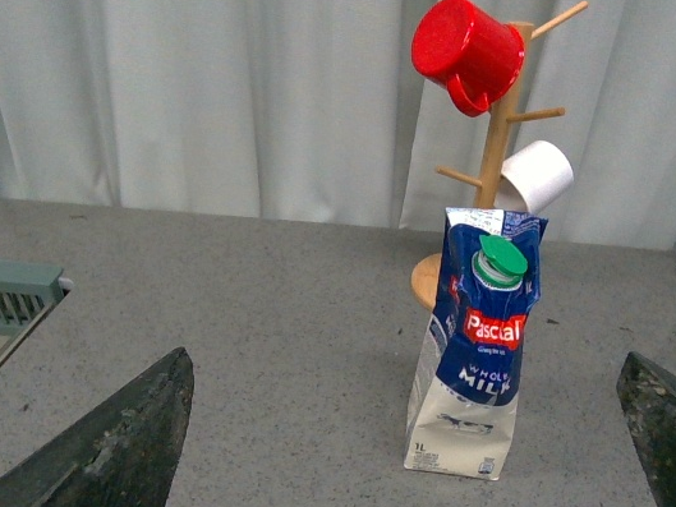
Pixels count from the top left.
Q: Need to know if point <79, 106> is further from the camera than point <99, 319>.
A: Yep.
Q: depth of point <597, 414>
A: 447 millimeters.
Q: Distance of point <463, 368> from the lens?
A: 309 millimeters.
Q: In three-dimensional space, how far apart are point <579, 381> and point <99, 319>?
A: 488 millimeters.
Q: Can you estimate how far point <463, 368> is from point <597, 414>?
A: 223 millimeters.
